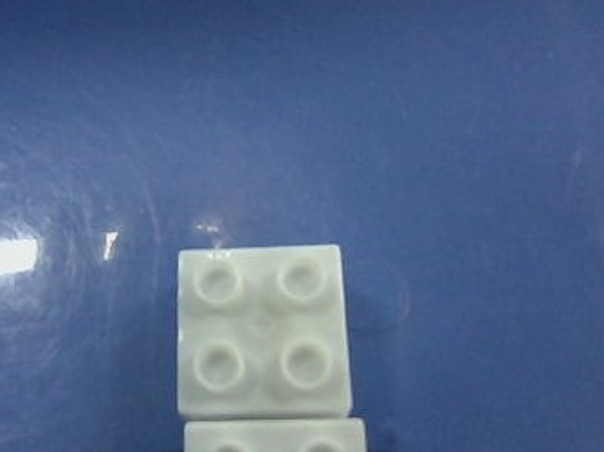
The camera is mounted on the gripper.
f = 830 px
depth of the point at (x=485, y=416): 17.2 cm.
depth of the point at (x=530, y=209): 18.9 cm.
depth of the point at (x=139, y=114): 19.8 cm.
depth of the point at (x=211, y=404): 15.2 cm.
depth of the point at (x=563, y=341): 17.8 cm.
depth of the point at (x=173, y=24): 20.8 cm.
